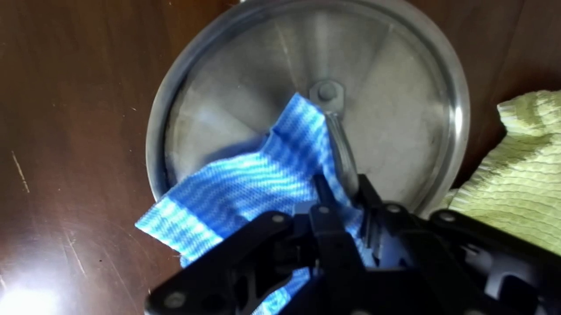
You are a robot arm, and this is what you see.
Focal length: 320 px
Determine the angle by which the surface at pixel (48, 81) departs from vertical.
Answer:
90 degrees
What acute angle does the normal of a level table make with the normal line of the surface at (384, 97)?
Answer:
13 degrees
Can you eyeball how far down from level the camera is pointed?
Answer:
64 degrees
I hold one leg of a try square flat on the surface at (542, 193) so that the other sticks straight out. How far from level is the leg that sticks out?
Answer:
65 degrees
